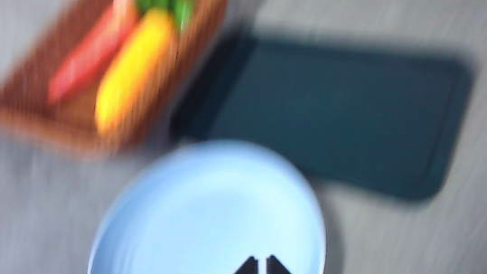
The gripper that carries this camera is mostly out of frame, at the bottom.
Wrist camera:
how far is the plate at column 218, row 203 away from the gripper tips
about 251 millimeters

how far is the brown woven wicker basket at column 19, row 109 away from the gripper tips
about 435 millimeters

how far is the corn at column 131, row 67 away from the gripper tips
about 344 millimeters

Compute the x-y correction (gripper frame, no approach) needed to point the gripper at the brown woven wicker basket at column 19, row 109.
266 millimeters left, 30 millimeters down

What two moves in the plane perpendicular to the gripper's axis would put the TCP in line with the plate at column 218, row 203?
39 millimeters left, 91 millimeters down

